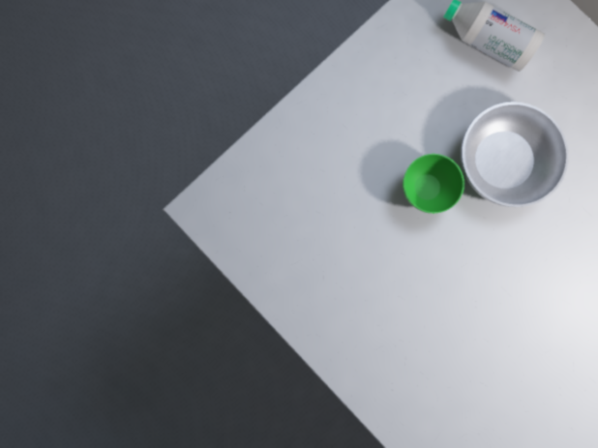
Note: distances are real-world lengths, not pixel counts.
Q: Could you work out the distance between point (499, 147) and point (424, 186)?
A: 5.2 inches
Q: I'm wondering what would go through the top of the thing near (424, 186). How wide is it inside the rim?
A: 3.3 inches
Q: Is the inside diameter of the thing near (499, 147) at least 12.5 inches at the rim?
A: no
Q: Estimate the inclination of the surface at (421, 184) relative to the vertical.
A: 89°
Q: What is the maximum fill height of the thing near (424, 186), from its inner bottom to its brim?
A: 1.6 inches
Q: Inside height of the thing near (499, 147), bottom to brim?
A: 1.6 inches
